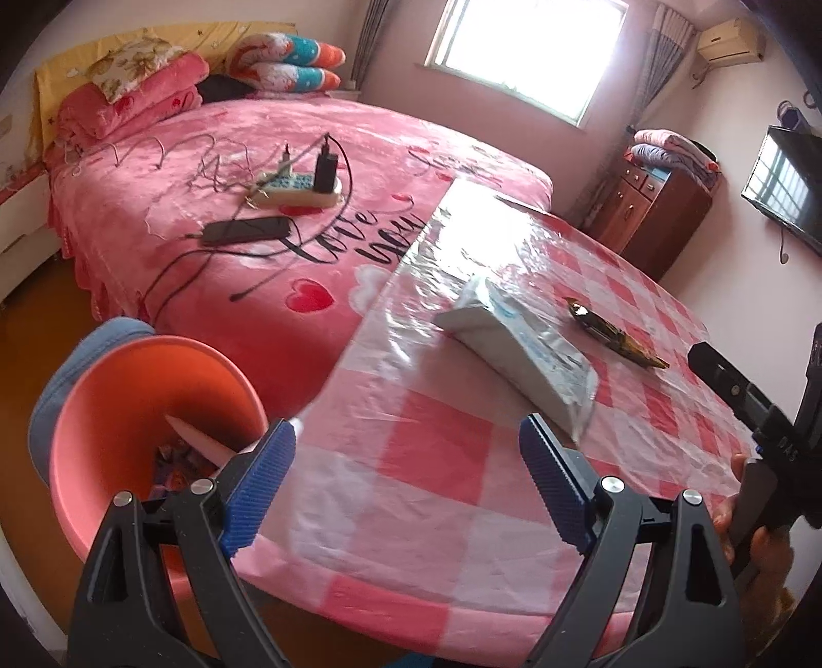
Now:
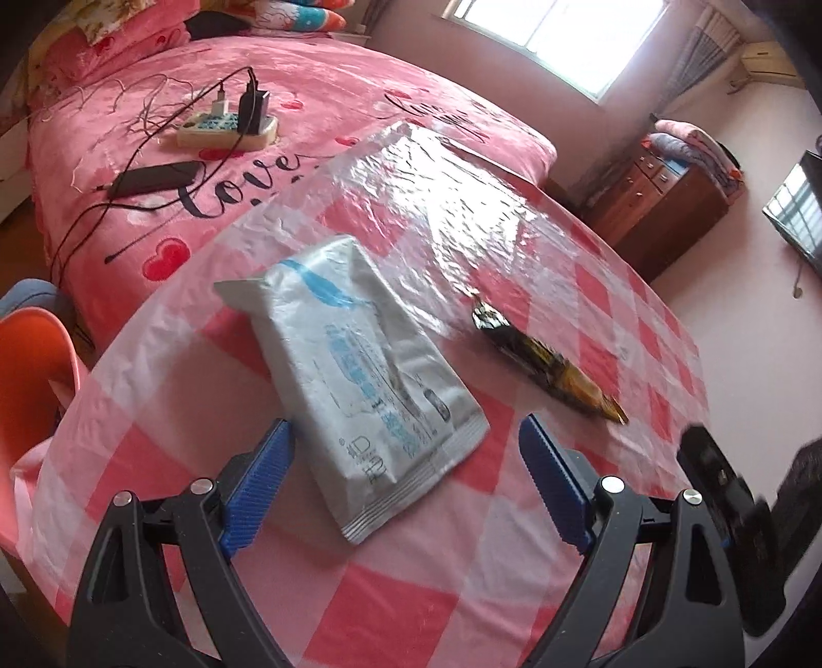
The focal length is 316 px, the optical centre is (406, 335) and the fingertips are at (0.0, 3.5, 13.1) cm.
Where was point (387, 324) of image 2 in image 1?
[533, 325]
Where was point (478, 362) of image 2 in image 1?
[579, 337]
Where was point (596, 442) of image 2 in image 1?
[652, 382]
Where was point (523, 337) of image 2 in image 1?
[600, 319]
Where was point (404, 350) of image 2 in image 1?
[547, 338]
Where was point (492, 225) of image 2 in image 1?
[550, 256]
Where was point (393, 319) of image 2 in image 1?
[534, 321]
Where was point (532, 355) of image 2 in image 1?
[606, 330]
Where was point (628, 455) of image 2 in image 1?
[674, 391]
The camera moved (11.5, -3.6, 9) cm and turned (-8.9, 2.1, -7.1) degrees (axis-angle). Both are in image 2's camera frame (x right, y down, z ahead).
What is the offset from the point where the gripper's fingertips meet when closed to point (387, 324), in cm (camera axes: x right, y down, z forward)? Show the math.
Same point in image 1: (533, 325)
Lens distortion: too large to triangulate
Depth ≈ 16.1 cm
Right of the camera = (x - centre x) × depth / focal length = (387 - 406) × 16.1 / 316 = -1.0 cm
Down from the camera = (y - centre y) × depth / focal length = (324 - 335) × 16.1 / 316 = -0.6 cm
From the fingertips = (right, down, depth) - fingertips = (-1.0, -0.6, 16.1) - (0.0, 3.5, 13.1) = (-1.0, -4.1, 3.0) cm
Would the fingertips close on that exact spot? no
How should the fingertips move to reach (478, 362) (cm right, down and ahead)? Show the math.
Same point in image 1: (579, 337)
Lens distortion: too large to triangulate
Depth ≈ 18.8 cm
Right of the camera = (x - centre x) × depth / focal length = (478 - 406) × 18.8 / 316 = 4.3 cm
Down from the camera = (y - centre y) × depth / focal length = (362 - 335) × 18.8 / 316 = 1.6 cm
From the fingertips = (right, down, depth) - fingertips = (4.3, 1.6, 18.8) - (0.0, 3.5, 13.1) = (4.3, -1.9, 5.7) cm
Would the fingertips close on that exact spot? no
